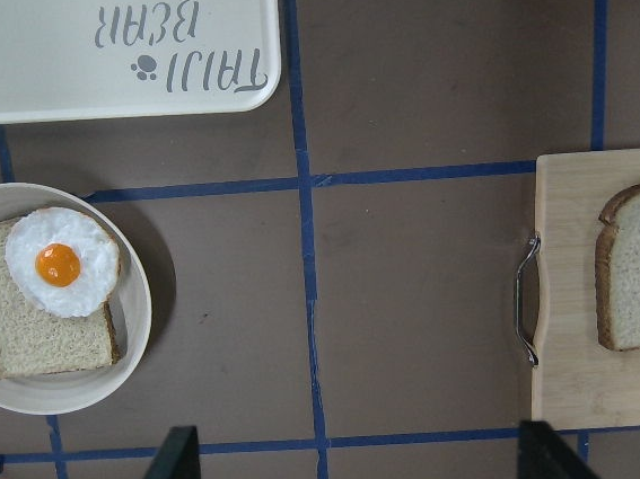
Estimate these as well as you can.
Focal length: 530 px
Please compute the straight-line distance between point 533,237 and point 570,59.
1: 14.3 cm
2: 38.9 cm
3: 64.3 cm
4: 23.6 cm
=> 1
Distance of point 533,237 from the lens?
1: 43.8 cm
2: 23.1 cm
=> 1
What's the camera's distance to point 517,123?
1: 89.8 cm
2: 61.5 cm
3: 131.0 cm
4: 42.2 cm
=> 4
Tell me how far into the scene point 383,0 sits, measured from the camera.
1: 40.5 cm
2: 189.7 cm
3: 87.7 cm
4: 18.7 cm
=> 1
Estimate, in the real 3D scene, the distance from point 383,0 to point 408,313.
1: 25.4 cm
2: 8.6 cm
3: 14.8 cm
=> 1
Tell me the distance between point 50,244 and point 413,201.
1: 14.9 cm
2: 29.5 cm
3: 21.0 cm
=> 2
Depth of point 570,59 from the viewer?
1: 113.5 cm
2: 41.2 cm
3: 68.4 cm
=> 2
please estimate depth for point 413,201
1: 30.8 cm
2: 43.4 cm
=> 2
